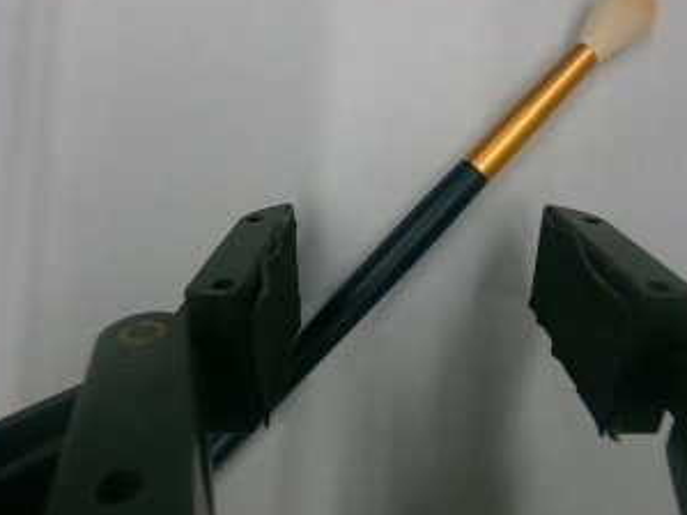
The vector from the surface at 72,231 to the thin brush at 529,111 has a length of 0.100 m.
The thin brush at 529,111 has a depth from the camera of 0.103 m.
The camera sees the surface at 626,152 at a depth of 0.108 m.
